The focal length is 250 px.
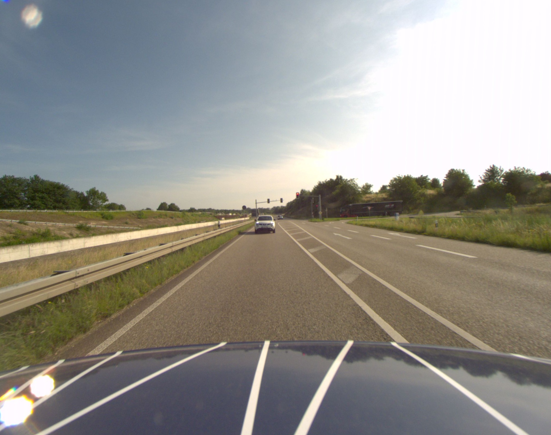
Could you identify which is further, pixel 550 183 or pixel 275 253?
pixel 550 183

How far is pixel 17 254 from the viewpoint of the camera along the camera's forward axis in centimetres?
3073

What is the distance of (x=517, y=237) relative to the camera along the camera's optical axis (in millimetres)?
10945

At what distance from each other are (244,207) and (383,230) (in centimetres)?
1932

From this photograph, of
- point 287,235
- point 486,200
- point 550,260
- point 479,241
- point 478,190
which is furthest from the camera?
point 478,190

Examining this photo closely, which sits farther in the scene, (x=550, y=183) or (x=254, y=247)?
(x=550, y=183)

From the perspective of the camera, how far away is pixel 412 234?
60.4ft

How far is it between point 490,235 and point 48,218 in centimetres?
8258

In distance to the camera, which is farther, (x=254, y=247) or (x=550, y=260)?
(x=254, y=247)

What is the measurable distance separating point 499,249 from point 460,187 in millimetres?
78605

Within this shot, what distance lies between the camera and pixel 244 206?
35.6m

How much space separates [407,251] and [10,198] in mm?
105638

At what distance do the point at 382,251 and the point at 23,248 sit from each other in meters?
43.5

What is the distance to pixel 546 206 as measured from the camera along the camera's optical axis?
58553 millimetres

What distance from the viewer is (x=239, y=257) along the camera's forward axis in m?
9.96

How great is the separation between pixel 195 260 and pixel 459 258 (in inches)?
360

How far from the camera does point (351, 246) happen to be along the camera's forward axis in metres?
12.1

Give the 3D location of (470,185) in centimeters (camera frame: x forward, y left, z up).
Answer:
(7440, -5731, 931)

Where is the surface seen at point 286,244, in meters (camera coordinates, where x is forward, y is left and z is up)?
(13.21, -0.59, -1.47)

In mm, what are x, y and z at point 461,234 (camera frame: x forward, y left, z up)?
(14147, -10380, -986)

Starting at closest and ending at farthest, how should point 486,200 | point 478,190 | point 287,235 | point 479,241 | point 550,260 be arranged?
point 550,260
point 479,241
point 287,235
point 486,200
point 478,190

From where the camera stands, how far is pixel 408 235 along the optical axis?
1744cm

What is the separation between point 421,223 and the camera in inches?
869
